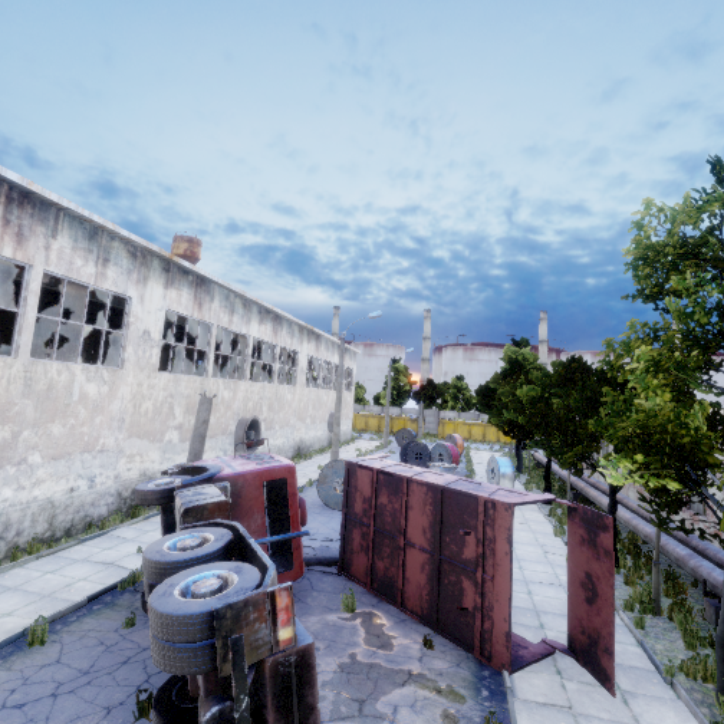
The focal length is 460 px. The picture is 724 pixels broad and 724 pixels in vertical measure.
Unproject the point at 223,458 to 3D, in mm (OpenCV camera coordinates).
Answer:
(-3808, 2604, 12514)

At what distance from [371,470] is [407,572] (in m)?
2.60

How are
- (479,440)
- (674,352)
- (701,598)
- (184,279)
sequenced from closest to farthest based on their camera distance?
(674,352), (701,598), (184,279), (479,440)

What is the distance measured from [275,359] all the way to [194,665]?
25.5m

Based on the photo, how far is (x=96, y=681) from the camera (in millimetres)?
7835

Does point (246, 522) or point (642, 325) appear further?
point (246, 522)

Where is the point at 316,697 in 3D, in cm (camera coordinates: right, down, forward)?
(-53, 374, 538)

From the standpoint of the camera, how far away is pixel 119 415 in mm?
16141

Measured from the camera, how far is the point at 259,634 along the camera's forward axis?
5.12m

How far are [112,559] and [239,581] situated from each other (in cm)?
962

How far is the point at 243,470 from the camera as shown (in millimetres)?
11003

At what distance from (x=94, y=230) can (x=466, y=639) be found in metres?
15.4

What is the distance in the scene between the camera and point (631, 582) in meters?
14.4

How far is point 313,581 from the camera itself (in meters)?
12.8

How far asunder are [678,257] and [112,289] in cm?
1621

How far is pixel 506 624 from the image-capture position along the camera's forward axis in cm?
914

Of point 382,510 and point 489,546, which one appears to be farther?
point 382,510

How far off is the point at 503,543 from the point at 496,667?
2.26 meters

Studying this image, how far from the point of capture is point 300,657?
209 inches

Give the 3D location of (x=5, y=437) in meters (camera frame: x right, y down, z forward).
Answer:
(-9.57, 1.99, 11.99)

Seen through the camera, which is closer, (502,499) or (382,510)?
(502,499)

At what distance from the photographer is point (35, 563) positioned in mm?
12239

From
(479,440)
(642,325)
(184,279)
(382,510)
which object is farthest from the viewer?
(479,440)
